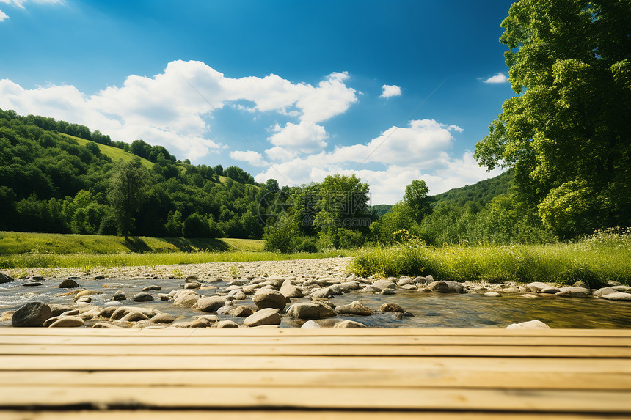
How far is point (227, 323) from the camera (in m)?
4.29
